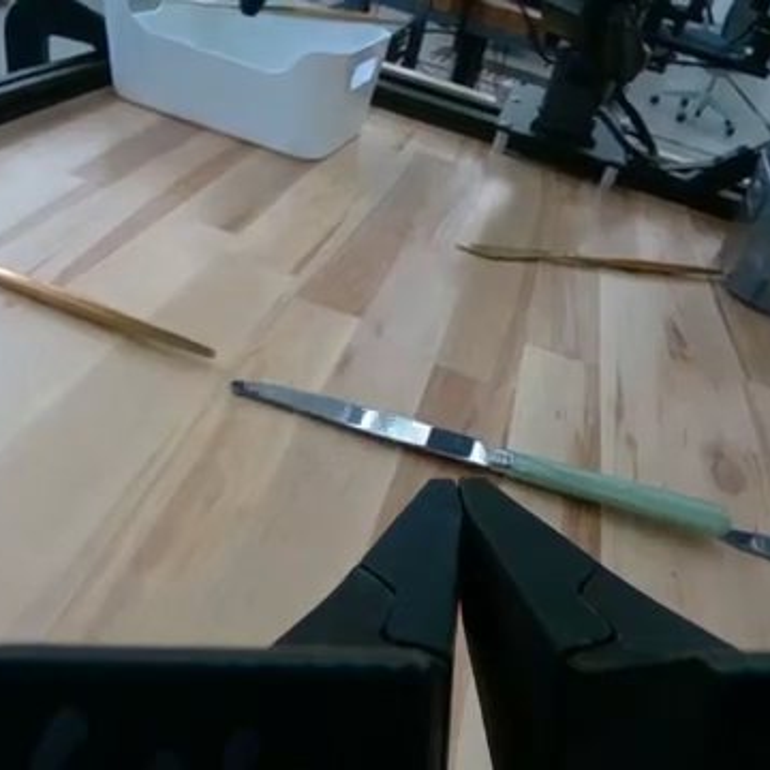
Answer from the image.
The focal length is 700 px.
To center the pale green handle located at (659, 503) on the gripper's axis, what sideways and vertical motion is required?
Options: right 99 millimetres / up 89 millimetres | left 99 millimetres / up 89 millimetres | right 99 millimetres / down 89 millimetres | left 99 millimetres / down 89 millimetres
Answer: right 99 millimetres / down 89 millimetres
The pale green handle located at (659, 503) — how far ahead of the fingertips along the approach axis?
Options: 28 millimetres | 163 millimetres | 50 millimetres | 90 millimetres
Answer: 163 millimetres
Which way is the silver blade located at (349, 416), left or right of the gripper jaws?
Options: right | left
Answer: left
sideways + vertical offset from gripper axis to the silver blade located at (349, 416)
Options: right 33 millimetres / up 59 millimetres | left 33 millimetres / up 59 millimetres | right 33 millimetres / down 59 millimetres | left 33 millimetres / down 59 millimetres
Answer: left 33 millimetres / down 59 millimetres
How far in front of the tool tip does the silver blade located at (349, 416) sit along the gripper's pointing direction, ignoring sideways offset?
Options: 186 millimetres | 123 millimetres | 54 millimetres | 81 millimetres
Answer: 186 millimetres
